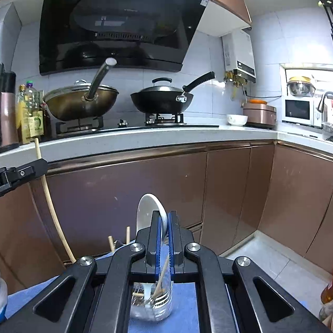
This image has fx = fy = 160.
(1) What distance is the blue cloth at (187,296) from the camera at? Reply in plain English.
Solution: About 28.3 cm.
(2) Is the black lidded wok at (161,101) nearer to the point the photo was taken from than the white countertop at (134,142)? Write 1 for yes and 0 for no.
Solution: 0
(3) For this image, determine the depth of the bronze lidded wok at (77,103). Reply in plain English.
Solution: The depth is 48.3 cm.
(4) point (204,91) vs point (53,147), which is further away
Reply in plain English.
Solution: That would be point (204,91).
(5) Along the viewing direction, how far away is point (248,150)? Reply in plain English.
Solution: Maybe 68.1 cm.
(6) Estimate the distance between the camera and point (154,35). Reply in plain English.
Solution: Depth: 66.6 cm.
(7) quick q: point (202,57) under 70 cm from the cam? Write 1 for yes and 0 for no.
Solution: 0
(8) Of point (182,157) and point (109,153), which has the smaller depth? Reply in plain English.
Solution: That's point (109,153).
